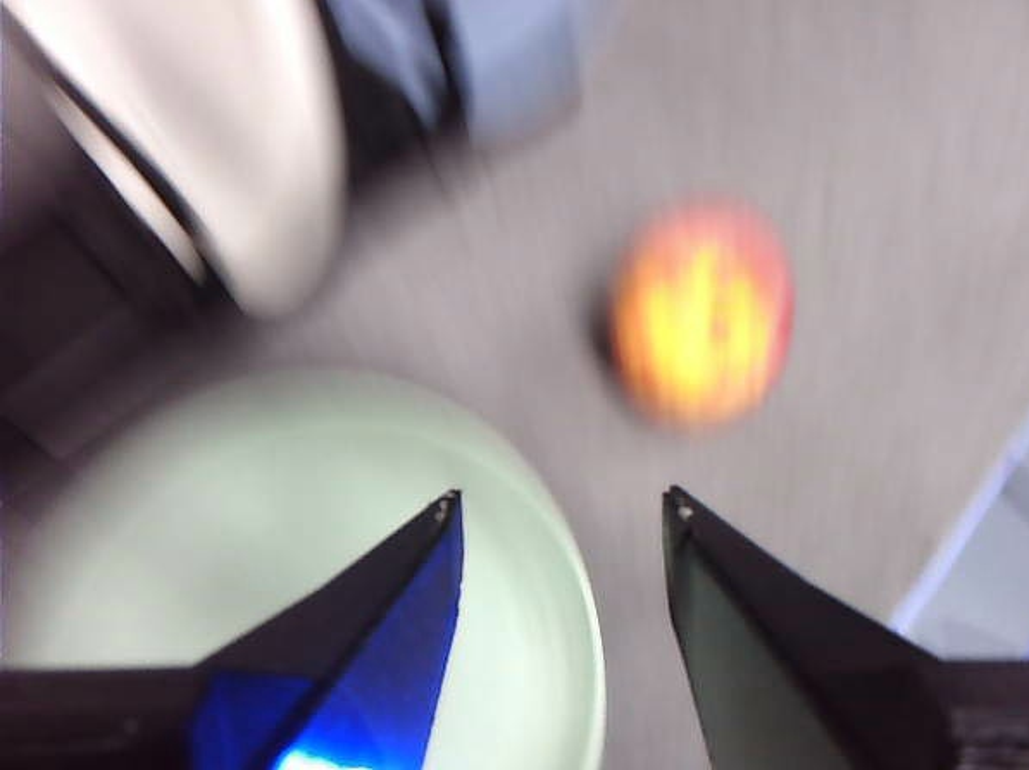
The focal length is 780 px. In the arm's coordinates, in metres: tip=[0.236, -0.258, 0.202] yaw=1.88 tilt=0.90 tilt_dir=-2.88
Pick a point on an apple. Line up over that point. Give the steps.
Apple: pixel (702, 310)
Going straight down, the gripper lands at: (535, 691)
Error right in the image ≈ 0.064 m
Error up in the image ≈ 0.136 m
Image right, in the arm's axes = (cos(yaw), sin(yaw)) = (cos(1.88), sin(1.88)) = (-0.304, 0.953)
Image up, in the arm's axes = (-sin(yaw), cos(yaw)) = (-0.953, -0.304)
Move = error right * image right + error up * image up = 0.064 * (-0.304, 0.953) + 0.136 * (-0.953, -0.304) = (-0.149, 0.020) m
Goal = tip + move = (0.236, -0.258) + (-0.149, 0.020) = (0.087, -0.238) m
Distance to move = sqrt((-0.149)^2 + 0.020^2) = 0.150 m
Lined up before moving (within 0.02 m)? 0.150 >= 0.02, so no
